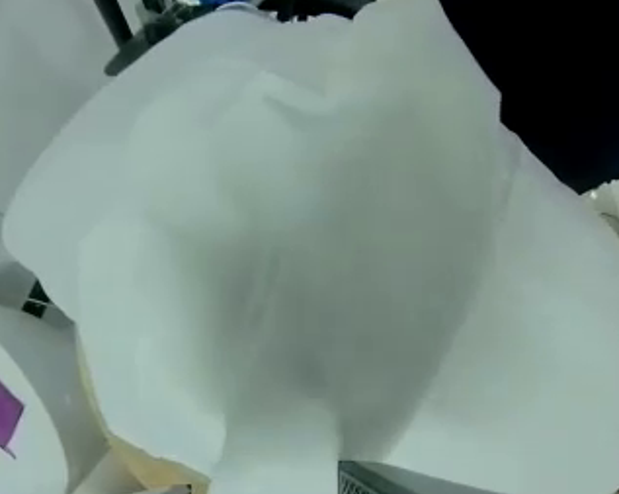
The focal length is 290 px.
Input: distance from camera to pixel (104, 485)? In cm, please. Reply in plain English.
Output: The photo places pixel (104, 485) at a depth of 67.0 cm.
Input: If you measured from the camera, how much farther would pixel (79, 489) be than pixel (67, 393)? In cm, please. Reply in plain English.
Output: The depth gap between pixel (67, 393) and the farther pixel (79, 489) is 10.6 cm.
Input: Distance of pixel (22, 362) from the lens? In cm, please. Reply in plain English.
Output: The distance from the camera to pixel (22, 362) is 46.0 cm.
Input: What's the depth of pixel (6, 452) in this frame? In cm, please. Reply in plain English.
Output: The scene depth at pixel (6, 452) is 35.1 cm.
Input: Depth-wise, which is further back, pixel (38, 426) or pixel (22, 352)? Reply in plain English.
Output: From the camera's viewpoint, the farther of pixel (38, 426) and pixel (22, 352) is pixel (22, 352).
Input: Find the real distance, not the image one, between pixel (104, 485) and pixel (22, 362). In cm, please. Reply in plain English.
Output: The vector from pixel (104, 485) to pixel (22, 362) has a length of 63.7 cm.
Input: how far is it pixel (38, 426) to pixel (6, 452)
In cm, please. Reply in plain English.
Output: Measured point to point, pixel (38, 426) and pixel (6, 452) are 12.5 cm apart.
